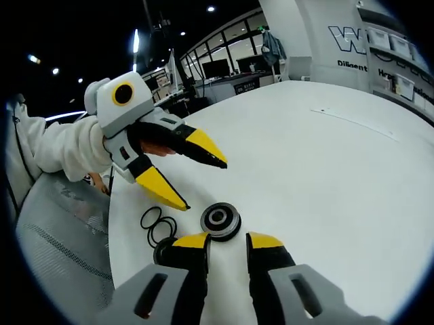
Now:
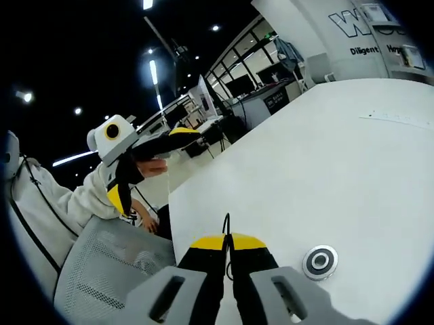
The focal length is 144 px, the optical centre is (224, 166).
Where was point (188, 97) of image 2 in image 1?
[164, 71]
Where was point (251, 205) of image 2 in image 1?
[176, 166]
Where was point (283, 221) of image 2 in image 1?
[196, 181]
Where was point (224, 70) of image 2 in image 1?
[206, 51]
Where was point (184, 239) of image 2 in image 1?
[119, 194]
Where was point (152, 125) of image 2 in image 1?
hidden
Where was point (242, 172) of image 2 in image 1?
hidden
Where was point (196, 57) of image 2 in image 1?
[182, 33]
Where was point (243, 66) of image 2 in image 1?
[225, 51]
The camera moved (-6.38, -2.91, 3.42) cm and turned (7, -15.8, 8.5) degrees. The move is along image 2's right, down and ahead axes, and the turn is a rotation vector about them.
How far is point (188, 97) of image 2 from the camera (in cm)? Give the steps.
Same point in image 1: (164, 71)
Lens distortion: too large to triangulate
Estimated depth: about 511.5 cm
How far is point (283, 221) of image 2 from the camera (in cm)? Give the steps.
Same point in image 1: (196, 181)
Lens distortion: too large to triangulate
Estimated depth: about 19.2 cm
